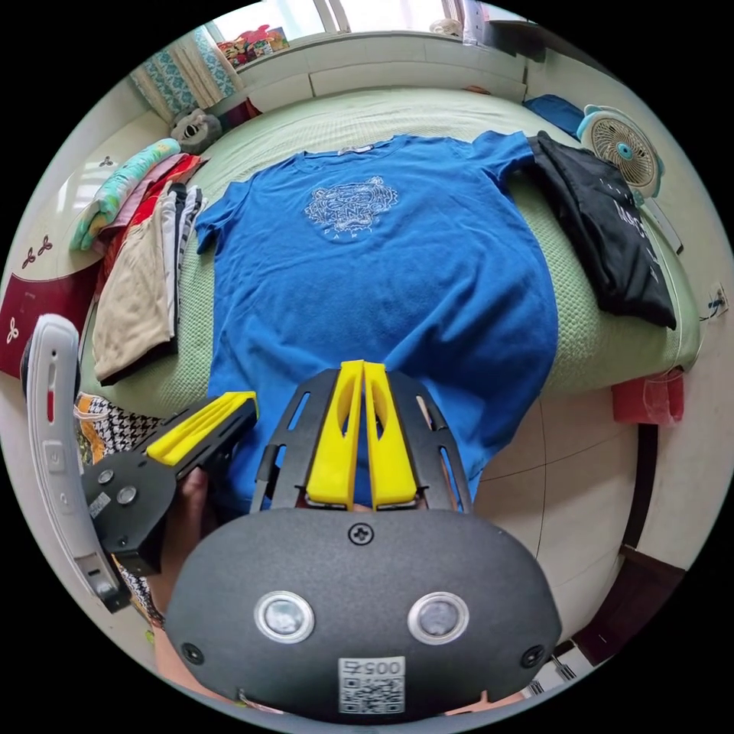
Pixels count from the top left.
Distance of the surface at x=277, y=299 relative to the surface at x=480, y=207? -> The distance of the surface at x=480, y=207 from the surface at x=277, y=299 is about 0.267 meters.
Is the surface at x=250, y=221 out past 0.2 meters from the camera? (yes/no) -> Yes.
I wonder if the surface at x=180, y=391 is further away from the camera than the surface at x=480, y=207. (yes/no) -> Yes.
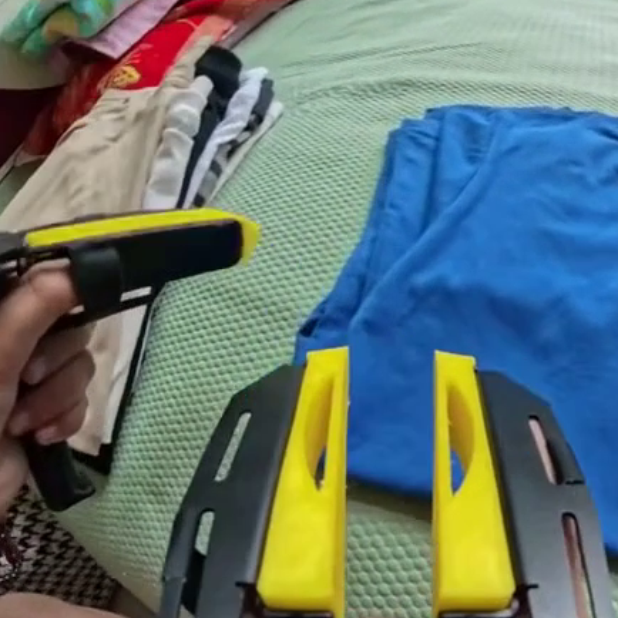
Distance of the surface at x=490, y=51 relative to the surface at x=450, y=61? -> The distance of the surface at x=450, y=61 from the surface at x=490, y=51 is about 0.049 meters.
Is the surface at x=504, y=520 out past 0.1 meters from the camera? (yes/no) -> No.
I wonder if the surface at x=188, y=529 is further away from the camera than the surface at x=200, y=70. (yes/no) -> No.
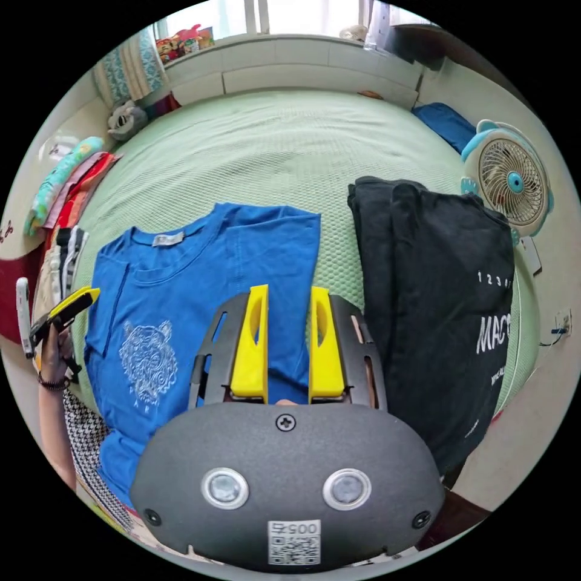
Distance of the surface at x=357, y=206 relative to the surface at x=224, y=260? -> The distance of the surface at x=224, y=260 from the surface at x=357, y=206 is about 0.151 meters.
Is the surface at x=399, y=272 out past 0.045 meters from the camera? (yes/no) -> Yes.
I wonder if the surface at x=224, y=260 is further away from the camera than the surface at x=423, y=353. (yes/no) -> Yes.
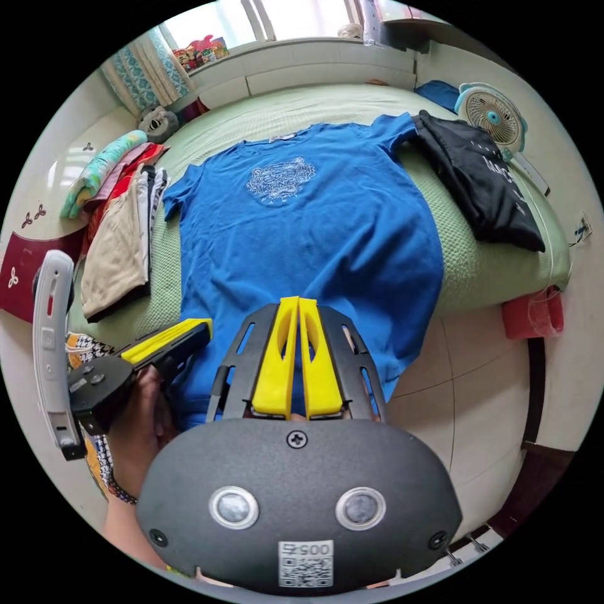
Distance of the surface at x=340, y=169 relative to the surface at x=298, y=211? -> The distance of the surface at x=298, y=211 from the surface at x=340, y=169 is about 0.117 meters.
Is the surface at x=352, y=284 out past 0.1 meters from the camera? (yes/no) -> Yes.
